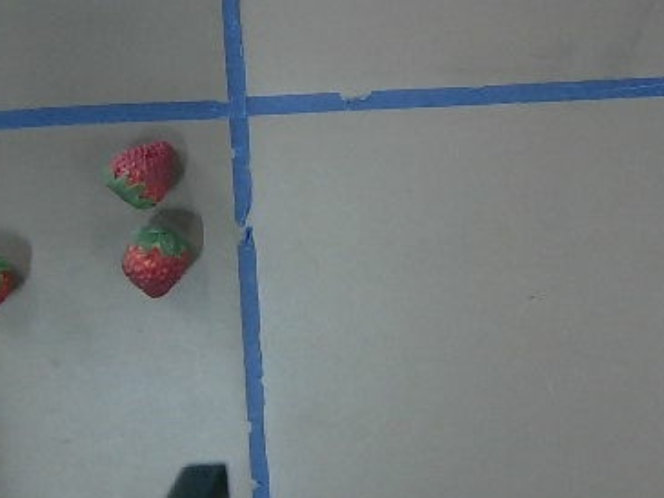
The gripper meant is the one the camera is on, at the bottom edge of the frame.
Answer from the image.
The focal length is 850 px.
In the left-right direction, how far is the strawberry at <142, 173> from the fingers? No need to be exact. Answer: 6 inches left.
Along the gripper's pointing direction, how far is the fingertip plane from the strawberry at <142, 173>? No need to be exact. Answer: 10 inches.
